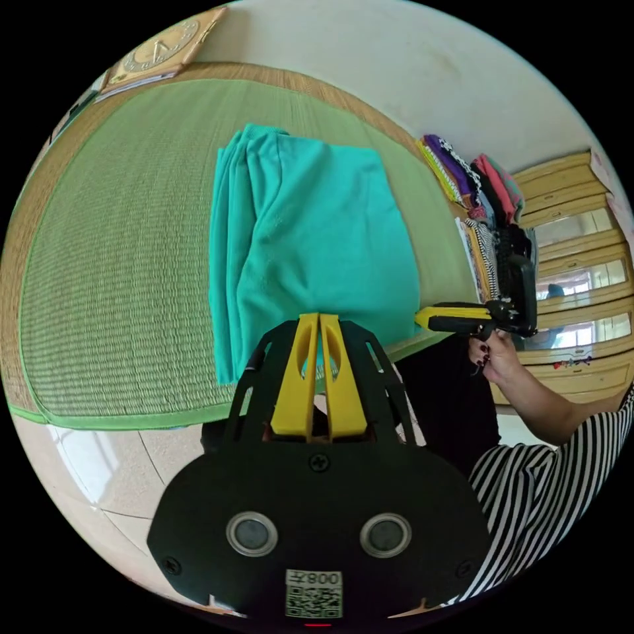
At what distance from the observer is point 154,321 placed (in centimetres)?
13.7

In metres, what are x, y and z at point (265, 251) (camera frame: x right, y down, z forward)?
(-0.058, -0.076, 0.185)

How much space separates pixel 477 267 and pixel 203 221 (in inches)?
37.83

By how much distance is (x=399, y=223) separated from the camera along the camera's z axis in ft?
1.004

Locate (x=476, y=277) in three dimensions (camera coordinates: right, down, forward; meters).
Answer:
(0.703, -0.204, 0.639)

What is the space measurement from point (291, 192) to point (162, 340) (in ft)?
0.744

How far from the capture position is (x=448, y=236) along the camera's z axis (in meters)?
0.543

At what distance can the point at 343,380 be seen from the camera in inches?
3.13

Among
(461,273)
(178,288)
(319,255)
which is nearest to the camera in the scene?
(178,288)

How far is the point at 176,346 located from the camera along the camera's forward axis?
0.146m

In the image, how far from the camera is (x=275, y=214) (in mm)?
192

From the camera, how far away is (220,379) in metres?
0.159

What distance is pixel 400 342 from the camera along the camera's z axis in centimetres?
29.6

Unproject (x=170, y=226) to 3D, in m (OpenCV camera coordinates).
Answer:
(-0.170, -0.108, 0.151)

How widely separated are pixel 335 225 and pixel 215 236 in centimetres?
15.7

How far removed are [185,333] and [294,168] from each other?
260 mm

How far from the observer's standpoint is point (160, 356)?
0.449ft

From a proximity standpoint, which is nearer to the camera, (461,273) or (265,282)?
(265,282)

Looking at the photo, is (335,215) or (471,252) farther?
(471,252)

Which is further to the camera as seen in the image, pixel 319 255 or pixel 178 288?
pixel 319 255

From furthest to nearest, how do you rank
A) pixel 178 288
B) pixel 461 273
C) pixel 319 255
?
pixel 461 273, pixel 319 255, pixel 178 288

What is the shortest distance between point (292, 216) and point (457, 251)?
68.8 centimetres

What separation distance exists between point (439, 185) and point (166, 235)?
1123 millimetres
